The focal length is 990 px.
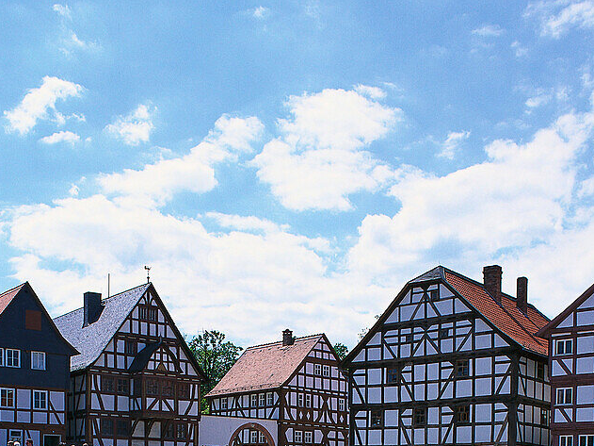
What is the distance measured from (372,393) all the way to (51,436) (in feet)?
58.4

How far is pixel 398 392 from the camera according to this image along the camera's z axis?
52.5 metres

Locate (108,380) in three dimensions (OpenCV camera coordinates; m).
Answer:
(-10.92, 9.11, 57.15)

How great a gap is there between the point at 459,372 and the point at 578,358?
20.3ft

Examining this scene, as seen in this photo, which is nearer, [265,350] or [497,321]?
[497,321]

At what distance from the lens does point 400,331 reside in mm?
53161

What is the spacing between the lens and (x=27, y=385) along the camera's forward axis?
175ft

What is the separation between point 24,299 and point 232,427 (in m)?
15.4

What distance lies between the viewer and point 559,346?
47.6m

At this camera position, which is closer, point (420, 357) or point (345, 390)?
point (420, 357)

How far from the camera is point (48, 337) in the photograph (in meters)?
55.1

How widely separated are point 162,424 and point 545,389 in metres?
22.3

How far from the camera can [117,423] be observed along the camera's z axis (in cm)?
5711

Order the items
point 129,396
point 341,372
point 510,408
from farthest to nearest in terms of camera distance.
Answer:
point 341,372 → point 129,396 → point 510,408

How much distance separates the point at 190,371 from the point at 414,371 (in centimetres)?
1529

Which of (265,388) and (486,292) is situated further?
(265,388)

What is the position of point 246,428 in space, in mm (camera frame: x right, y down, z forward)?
(-3166, 12766, 61526)

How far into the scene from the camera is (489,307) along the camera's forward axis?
169ft

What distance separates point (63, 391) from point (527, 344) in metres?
25.4

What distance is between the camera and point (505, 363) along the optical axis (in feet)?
158

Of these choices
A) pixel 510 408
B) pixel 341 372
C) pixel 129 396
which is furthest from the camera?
pixel 341 372

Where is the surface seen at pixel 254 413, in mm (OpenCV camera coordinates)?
(-2790, 12503, 65030)

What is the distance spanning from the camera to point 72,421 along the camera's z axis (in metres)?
58.1
